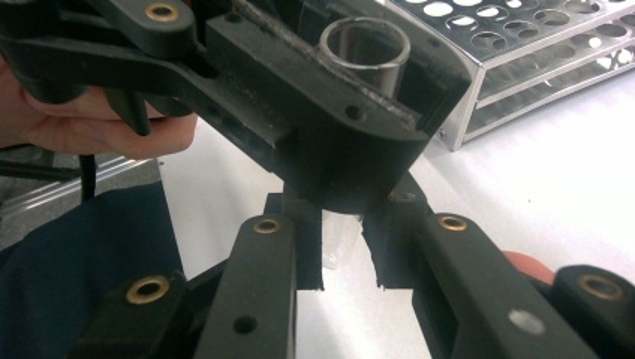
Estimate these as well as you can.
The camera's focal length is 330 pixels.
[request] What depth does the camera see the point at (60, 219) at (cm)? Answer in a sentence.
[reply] In camera coordinates, the point at (60, 219) has a depth of 28.7 cm.
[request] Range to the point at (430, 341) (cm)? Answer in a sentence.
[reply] In this image, the depth of the point at (430, 341) is roughly 7.1 cm.
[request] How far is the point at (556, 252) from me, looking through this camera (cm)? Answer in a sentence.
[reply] The camera is separated from the point at (556, 252) by 18.2 cm.
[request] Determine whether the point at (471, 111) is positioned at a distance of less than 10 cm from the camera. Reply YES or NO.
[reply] NO.
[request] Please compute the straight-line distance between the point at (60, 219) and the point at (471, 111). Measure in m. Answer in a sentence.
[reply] The actual distance between the point at (60, 219) and the point at (471, 111) is close to 0.345 m.
